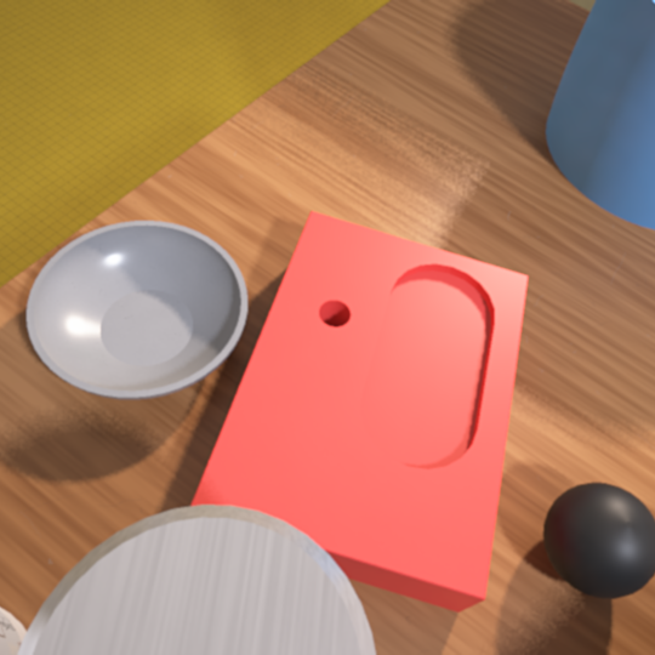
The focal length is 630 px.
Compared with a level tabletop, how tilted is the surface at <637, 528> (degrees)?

9°

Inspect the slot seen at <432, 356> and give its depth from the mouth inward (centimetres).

0.5 cm

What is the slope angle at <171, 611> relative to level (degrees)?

0°

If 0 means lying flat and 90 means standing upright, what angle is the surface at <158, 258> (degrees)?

36°

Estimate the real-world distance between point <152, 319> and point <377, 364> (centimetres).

10.6 cm

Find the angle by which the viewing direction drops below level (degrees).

58°

